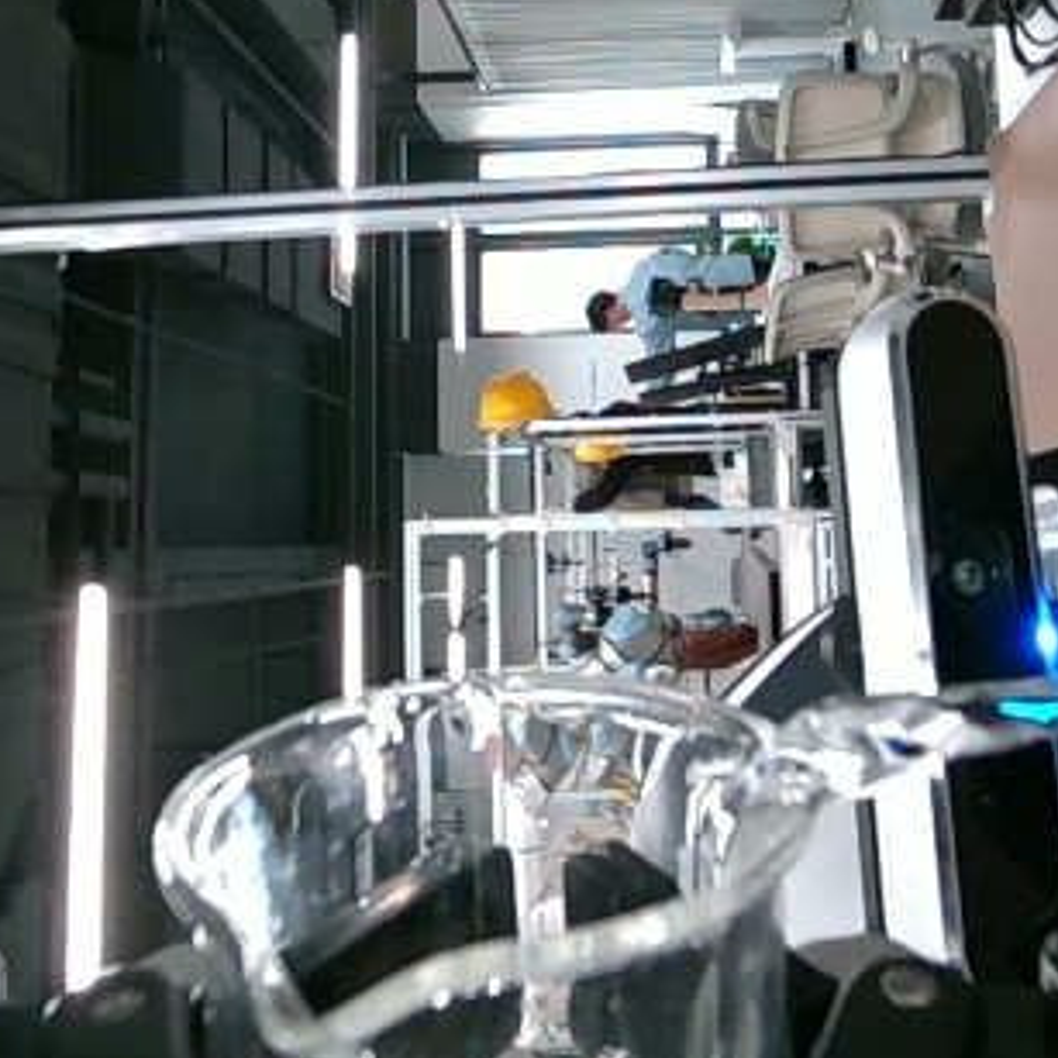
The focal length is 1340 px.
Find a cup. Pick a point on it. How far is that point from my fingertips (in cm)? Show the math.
Where the fingertips would meet: pixel (550, 856), depth ≈ 16.4 cm
Cup: pixel (487, 897), depth ≈ 12.8 cm
Ahead = object depth − fingertip depth = 12.8 − 16.4 = -3.6 cm
Right of the fingertips ≈ -0.4 cm
Down from the fingertips ≈ -0.9 cm
Total distance = √(ahead² + right² + down²) = √((-3.6)² + (-0.4)² + (-0.9)²) = 3.7 cm
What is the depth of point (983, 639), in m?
0.210
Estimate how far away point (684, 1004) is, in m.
0.105
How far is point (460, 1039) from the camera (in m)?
0.101
